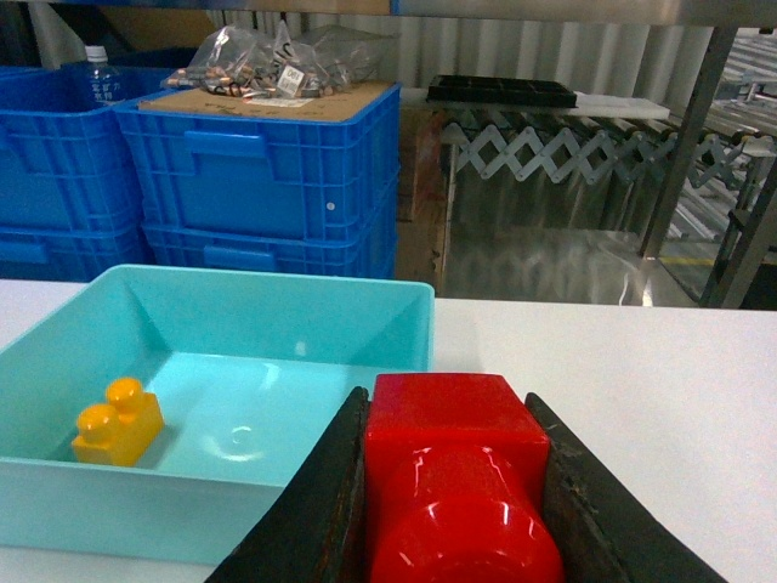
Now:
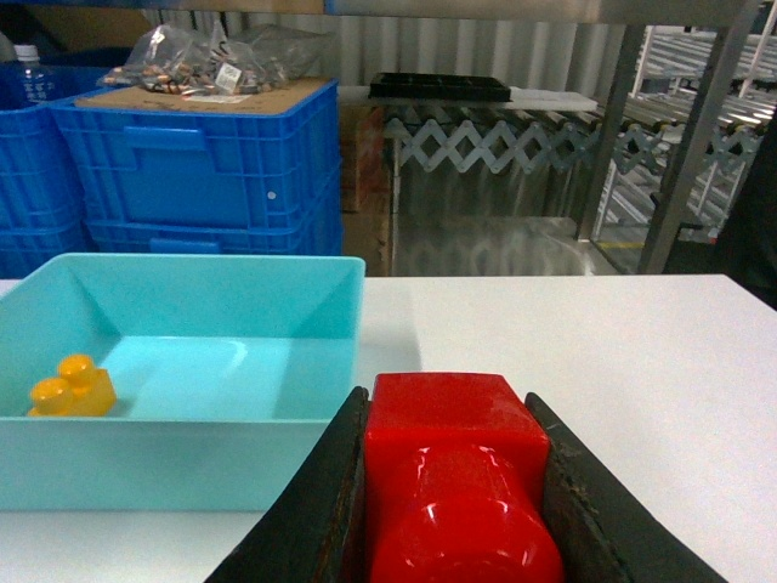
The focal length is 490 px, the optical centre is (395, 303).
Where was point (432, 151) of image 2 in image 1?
[490, 157]
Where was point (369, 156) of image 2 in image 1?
[427, 162]
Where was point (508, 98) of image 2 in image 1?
[573, 104]
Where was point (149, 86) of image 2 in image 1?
[211, 89]
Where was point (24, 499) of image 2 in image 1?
[65, 540]
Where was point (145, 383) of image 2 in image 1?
[193, 407]
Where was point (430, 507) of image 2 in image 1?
on the gripper
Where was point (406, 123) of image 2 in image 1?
[464, 128]
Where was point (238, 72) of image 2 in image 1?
[301, 74]
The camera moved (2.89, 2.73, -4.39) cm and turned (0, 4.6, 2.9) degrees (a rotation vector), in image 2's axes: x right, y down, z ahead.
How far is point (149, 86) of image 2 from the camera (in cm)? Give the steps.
Same point in image 1: (211, 89)
Lens distortion: small
With the camera's turn undone = (211, 89) rotated by (0, -4.6, -2.9) degrees = (153, 92)
Parallax in y = 92 - 86 = 6 px, too small to triangulate
Estimated depth ≈ 78.3 cm
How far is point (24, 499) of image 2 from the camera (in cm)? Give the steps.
Same point in image 1: (65, 540)
Lens distortion: small
With the camera's turn undone = (65, 540) rotated by (0, -4.6, -2.9) degrees = (18, 573)
Parallax in y = 573 - 499 = 74 px
Pixels from centre = 573 - 303 = 270 px
Depth = (focal length · move down - pixels from centre · move ahead) / parallax = (490 · 2.73 - 270 · (-4.39)) / 74 = (1337.7 - (-1185.3)) / 74 = 2523 / 74 = 34.1 cm
